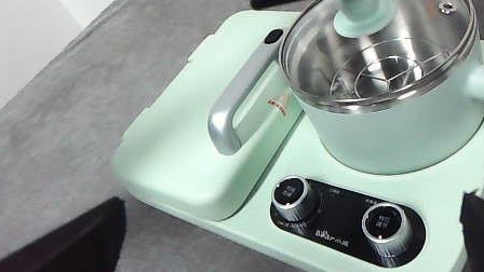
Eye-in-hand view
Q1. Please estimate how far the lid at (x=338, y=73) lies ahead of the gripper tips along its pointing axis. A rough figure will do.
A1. 11 inches

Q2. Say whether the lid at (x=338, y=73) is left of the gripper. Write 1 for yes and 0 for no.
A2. 0

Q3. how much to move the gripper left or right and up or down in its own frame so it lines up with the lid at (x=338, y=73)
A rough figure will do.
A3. right: 1 inch and down: 2 inches

